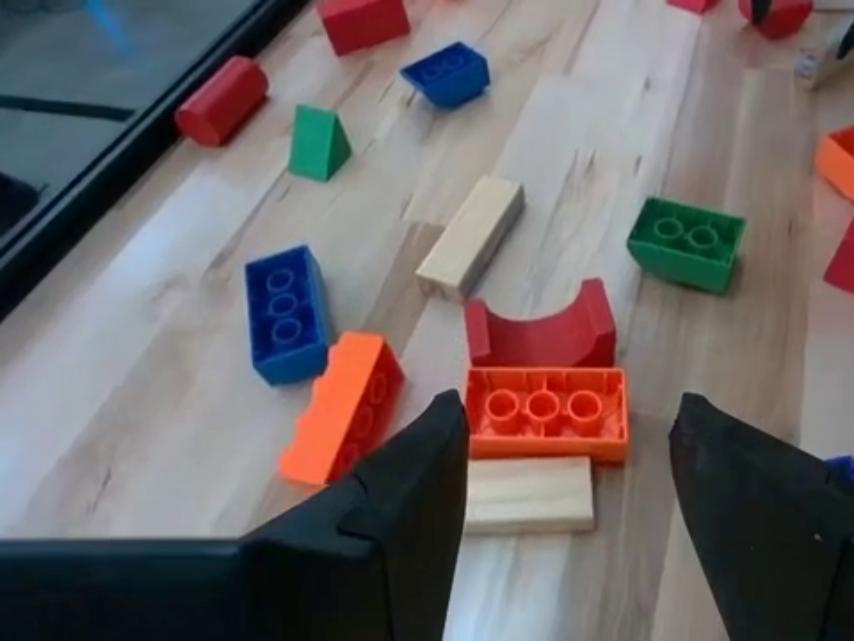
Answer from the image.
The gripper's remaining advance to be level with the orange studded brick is 10.7 cm.
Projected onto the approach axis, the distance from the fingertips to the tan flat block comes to 8.0 cm.
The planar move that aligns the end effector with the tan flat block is 0.6 cm to the left and 7.4 cm down.
